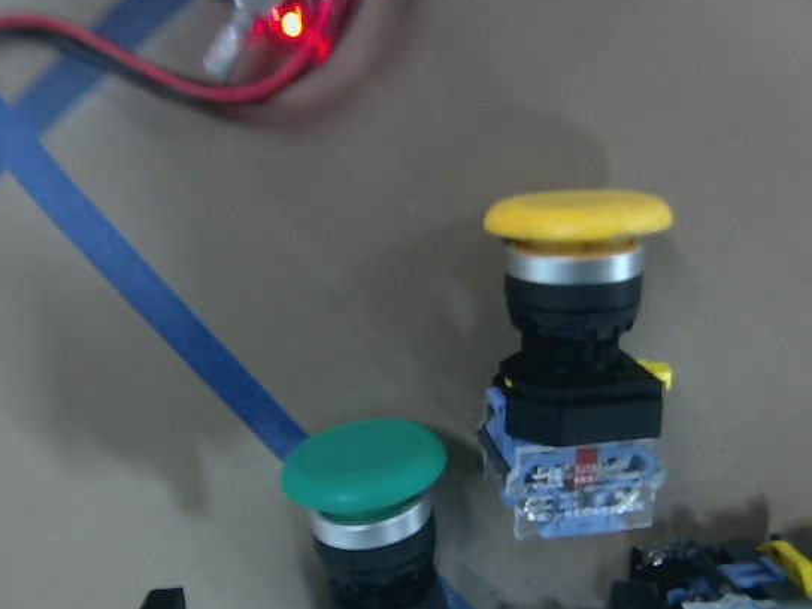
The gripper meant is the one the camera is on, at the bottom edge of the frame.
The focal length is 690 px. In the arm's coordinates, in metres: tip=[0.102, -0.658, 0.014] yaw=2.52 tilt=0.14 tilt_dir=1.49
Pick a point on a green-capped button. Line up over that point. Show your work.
Green-capped button: at (361, 467)
Spot straight below the gripper: (392, 600)
Gap right in the picture ≈ -0.006 m
Gap up in the picture ≈ 0.034 m
Picture right, in the arm's axes = (cos(yaw), sin(yaw)) = (cos(2.52), sin(2.52)) = (-0.813, 0.582)
Picture up, in the arm's axes = (-sin(yaw), cos(yaw)) = (-0.582, -0.813)
Move = gap right × picture right + gap up × picture up = -0.006 × (-0.813, 0.582) + 0.034 × (-0.582, -0.813) = (-0.015, -0.031) m
Goal = tip + move = (0.102, -0.658) + (-0.015, -0.031) = (0.087, -0.689) m
Length of the move = √((-0.015)² + (-0.031)²) = 0.034 m
Lined up already (within 0.02 m)? 0.034 ≥ 0.02, so no
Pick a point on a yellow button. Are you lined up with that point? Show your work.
Yellow button: at (564, 215)
Spot straight below the gripper: (392, 600)
Gap right in the picture ≈ 0.034 m
Gap up in the picture ≈ 0.087 m
Picture right, in the arm's axes = (cos(yaw), sin(yaw)) = (cos(2.52), sin(2.52)) = (-0.813, 0.582)
Picture up, in the arm's axes = (-sin(yaw), cos(yaw)) = (-0.582, -0.813)
Move = gap right × picture right + gap up × picture up = 0.034 × (-0.813, 0.582) + 0.087 × (-0.582, -0.813) = (-0.078, -0.051) m
Goal = tip + move = (0.102, -0.658) + (-0.078, -0.051) = (0.024, -0.709) m
Length of the move = √((-0.078)² + (-0.051)²) = 0.093 m
Lined up (within 0.02 m)? 0.093 ≥ 0.02, so no
